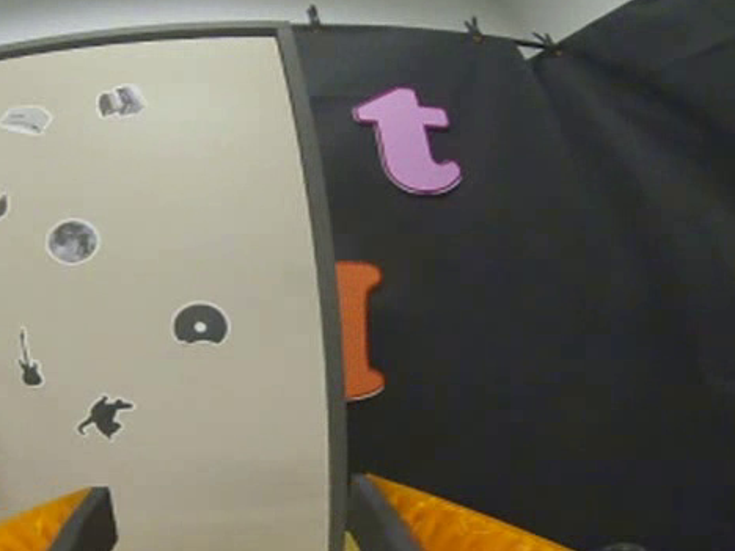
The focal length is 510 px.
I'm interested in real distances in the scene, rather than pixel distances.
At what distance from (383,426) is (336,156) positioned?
0.556m

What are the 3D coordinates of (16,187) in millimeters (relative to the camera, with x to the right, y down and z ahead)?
(-308, -101, 381)

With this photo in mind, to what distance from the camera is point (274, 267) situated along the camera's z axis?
1.452ft

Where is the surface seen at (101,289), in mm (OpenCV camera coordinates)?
(-226, 11, 399)

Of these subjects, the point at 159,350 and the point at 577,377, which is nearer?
the point at 159,350

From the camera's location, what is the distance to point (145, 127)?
0.420m

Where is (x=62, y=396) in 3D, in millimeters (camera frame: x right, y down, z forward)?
(-264, 122, 382)

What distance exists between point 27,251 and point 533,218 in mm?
862

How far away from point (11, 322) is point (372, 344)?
0.618 meters

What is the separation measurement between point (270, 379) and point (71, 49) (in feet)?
1.374

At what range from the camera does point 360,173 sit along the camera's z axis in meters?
0.901

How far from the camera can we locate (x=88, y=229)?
0.399m

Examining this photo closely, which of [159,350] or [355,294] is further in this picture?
[355,294]

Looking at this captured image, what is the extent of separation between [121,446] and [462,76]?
0.959m

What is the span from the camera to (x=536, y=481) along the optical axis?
0.954 meters

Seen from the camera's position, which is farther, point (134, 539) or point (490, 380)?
point (490, 380)

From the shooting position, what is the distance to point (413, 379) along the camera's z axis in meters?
0.909

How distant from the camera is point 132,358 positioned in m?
0.402

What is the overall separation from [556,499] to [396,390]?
17.79 inches

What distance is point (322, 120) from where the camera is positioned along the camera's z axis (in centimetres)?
89.0

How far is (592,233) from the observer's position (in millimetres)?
921
